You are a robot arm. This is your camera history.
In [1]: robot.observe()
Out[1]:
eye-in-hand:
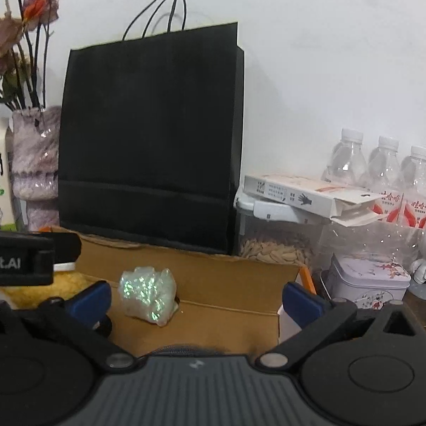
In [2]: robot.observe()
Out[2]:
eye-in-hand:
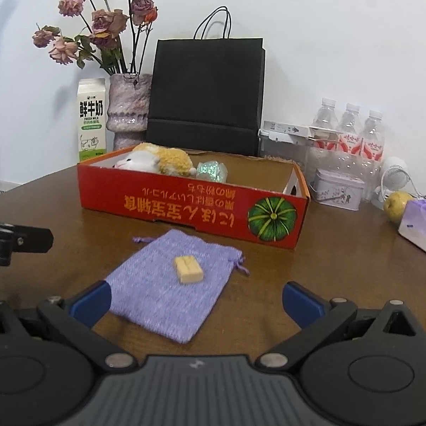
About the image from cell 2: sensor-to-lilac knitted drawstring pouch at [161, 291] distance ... 22.4 centimetres.
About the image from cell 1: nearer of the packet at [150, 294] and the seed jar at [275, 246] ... The packet.
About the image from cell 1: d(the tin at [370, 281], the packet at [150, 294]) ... 24.6 centimetres.
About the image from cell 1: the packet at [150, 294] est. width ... 6.0 centimetres.
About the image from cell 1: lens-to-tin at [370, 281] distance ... 24.9 centimetres.
